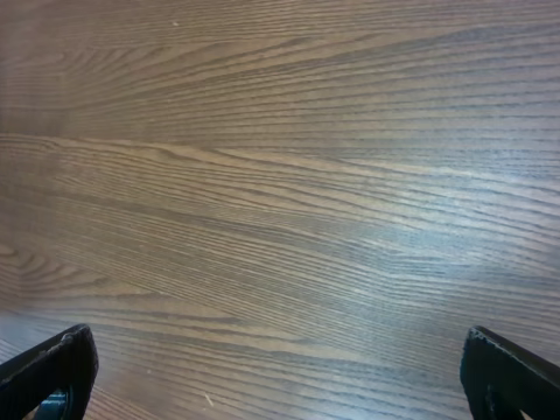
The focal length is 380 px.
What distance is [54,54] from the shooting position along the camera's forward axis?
0.54 meters

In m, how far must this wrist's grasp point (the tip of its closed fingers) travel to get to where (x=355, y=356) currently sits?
0.25

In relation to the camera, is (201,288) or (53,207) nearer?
(201,288)

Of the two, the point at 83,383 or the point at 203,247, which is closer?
the point at 83,383

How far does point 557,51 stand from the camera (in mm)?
285

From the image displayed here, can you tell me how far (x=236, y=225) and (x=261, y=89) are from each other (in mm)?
142

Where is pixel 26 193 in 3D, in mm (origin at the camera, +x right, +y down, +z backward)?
(-358, -24, -526)

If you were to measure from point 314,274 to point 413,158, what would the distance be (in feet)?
0.43

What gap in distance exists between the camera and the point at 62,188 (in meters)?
0.49

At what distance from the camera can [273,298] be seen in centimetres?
35.4

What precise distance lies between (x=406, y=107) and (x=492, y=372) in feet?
0.92

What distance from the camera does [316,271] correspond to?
340 mm

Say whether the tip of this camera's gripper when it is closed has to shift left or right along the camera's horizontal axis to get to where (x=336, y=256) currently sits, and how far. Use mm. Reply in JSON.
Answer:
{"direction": "right", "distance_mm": 51}

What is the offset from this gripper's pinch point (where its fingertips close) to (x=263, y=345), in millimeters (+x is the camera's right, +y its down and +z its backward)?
(-15, 92, -257)

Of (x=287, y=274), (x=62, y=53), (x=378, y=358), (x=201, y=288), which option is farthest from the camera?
(x=62, y=53)

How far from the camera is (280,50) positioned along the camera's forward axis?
385mm

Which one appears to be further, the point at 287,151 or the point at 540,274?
the point at 287,151

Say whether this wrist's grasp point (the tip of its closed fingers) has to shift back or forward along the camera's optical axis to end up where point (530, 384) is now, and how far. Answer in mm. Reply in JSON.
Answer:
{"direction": "back", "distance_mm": 25}

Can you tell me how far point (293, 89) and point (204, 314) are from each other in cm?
24.2

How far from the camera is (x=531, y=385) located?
0.07 m

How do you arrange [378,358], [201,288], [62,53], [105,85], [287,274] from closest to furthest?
1. [378,358]
2. [287,274]
3. [201,288]
4. [105,85]
5. [62,53]

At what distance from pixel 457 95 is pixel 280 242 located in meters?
0.20

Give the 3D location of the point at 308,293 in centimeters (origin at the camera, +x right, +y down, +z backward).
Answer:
(2.6, 7.5, -34.0)

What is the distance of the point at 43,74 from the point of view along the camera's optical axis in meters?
0.54

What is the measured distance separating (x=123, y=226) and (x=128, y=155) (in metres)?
0.09

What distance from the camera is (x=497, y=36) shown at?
30.4cm

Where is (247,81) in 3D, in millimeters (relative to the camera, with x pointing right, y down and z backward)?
(-34, -136, -397)
